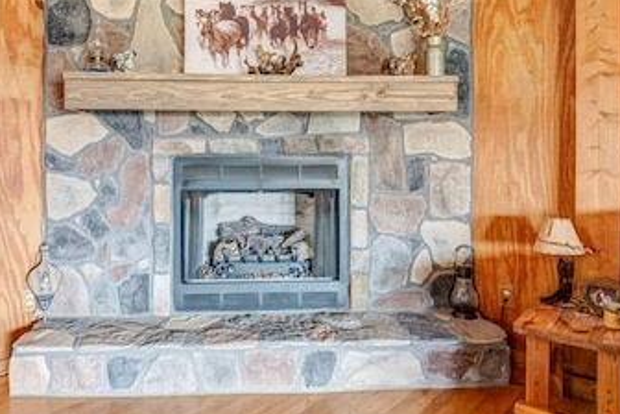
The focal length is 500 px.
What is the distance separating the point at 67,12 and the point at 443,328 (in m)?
2.62

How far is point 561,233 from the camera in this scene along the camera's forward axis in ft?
7.98

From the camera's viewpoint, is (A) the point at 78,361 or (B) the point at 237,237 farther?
(B) the point at 237,237

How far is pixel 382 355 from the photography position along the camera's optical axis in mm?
2596

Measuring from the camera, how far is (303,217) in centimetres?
308

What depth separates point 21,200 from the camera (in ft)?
8.48

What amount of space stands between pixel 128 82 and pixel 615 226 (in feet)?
8.12

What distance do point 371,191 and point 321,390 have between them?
109 cm

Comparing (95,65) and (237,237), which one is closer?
(95,65)

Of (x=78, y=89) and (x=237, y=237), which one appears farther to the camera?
(x=237, y=237)

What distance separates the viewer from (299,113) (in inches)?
112

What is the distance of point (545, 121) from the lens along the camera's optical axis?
279cm

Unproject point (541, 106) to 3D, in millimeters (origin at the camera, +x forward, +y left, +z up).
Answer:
(2785, -1221, 552)

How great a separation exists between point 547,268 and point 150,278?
7.00 feet

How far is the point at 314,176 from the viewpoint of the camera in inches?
113

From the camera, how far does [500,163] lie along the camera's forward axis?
290cm

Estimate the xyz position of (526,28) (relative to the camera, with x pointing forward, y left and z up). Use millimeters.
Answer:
(2764, -1159, 975)

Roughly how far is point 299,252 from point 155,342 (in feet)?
3.21

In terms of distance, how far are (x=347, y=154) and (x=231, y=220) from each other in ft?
2.64

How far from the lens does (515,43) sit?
279 cm

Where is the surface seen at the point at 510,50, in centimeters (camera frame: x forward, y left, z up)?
(281, -108, 87)
